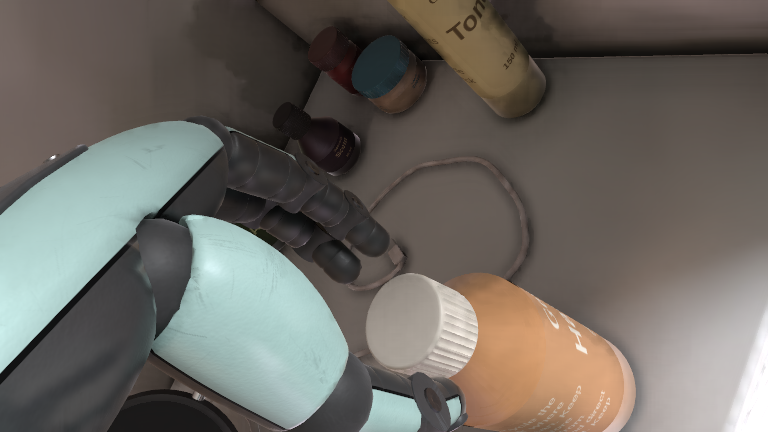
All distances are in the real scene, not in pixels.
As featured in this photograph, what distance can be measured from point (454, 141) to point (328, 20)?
0.599 ft

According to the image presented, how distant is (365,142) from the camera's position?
0.448 m

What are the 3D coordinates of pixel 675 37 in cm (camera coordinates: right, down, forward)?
(16.8, -10.3, 29.4)

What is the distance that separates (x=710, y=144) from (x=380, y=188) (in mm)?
228

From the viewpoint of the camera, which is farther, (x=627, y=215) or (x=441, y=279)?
(x=441, y=279)

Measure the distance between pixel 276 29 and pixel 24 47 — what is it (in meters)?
0.216

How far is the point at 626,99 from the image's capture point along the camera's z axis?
303 millimetres

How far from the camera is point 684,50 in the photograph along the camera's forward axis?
11.87 inches

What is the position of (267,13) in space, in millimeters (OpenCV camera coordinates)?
(-115, -200, 504)

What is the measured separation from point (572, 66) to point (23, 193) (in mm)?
332

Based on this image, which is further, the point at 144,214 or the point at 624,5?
the point at 624,5

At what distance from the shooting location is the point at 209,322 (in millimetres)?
74

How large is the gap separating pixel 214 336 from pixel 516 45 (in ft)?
0.935

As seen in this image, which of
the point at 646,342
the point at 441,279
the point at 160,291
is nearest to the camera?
the point at 160,291

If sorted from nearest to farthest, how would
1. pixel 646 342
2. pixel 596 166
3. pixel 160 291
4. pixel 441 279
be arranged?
pixel 160 291 < pixel 646 342 < pixel 596 166 < pixel 441 279

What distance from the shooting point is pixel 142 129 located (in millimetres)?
97

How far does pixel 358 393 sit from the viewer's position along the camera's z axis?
9.1 cm

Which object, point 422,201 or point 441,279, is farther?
point 422,201

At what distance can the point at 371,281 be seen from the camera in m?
0.381

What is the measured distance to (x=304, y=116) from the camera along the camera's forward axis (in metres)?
0.410

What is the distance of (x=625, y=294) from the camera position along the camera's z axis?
0.262m

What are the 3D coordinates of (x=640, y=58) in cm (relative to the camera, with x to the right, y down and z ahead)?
(15.4, -9.5, 30.7)

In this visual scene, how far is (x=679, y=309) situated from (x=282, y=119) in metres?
0.298
